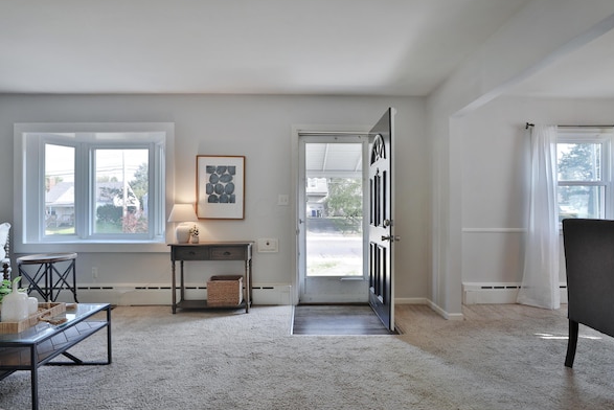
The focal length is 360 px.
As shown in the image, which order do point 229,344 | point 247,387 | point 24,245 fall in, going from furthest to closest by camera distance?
point 24,245
point 229,344
point 247,387

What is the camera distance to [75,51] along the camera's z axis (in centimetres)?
291

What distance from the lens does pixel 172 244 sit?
3.70 m

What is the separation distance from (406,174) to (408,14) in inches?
80.5

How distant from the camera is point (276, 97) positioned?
4.11 meters

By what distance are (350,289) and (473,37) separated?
111 inches

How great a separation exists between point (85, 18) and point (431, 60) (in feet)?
8.81

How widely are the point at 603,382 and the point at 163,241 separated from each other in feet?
13.5

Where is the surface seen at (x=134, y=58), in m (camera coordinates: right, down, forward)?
(-1.48, -1.26, 3.04)

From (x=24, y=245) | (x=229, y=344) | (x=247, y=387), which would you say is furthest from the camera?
(x=24, y=245)

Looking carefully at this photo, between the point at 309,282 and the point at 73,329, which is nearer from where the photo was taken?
the point at 73,329

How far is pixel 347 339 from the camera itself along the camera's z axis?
3.04m

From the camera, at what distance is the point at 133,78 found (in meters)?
3.54

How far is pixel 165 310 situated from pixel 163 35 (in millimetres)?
2736

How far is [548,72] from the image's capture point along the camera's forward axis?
3411mm

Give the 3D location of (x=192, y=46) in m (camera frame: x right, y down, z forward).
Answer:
(-0.91, -1.26, 2.84)

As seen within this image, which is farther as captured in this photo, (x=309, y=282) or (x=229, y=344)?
(x=309, y=282)

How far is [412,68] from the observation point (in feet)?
10.9

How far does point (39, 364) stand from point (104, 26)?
7.19 feet

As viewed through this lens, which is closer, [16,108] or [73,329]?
[73,329]

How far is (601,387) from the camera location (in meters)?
2.24

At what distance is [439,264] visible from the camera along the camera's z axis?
379 centimetres

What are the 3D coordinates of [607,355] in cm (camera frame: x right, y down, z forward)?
(228, 114, 274)
